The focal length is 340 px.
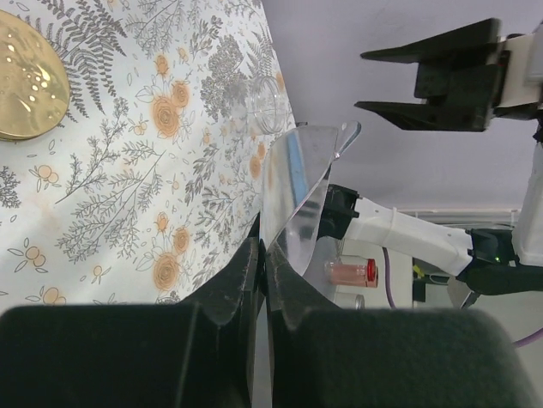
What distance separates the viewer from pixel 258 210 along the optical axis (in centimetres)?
58.1

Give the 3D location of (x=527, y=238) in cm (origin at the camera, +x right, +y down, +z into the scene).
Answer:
(35.7, 4.8, 47.1)

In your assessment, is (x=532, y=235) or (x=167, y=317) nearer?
(x=167, y=317)

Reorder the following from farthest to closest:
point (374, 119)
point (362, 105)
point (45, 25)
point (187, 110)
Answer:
point (374, 119), point (187, 110), point (362, 105), point (45, 25)

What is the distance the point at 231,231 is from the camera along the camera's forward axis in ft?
1.62

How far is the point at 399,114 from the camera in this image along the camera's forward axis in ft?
1.22

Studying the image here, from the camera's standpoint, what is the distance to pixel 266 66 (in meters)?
0.62

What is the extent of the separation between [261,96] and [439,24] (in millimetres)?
339

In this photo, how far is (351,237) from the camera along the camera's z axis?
56.3 centimetres

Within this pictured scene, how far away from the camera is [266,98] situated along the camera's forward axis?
2.017 feet

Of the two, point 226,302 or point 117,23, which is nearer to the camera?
point 226,302

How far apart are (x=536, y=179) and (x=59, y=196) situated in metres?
0.53

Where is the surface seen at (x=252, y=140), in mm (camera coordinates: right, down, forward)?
(-32, -106, 564)

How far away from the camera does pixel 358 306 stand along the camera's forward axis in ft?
2.98

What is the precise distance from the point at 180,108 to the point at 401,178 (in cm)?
62.0

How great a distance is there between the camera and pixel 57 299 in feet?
0.83

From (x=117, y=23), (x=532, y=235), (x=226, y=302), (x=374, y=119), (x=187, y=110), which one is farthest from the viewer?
(x=374, y=119)

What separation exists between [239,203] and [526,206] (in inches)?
15.77

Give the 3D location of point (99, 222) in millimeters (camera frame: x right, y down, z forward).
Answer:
(-151, 16, 291)

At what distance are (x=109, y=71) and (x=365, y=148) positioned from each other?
0.63 meters

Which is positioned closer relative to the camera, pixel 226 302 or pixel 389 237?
pixel 226 302

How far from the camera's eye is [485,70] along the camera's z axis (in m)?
0.31
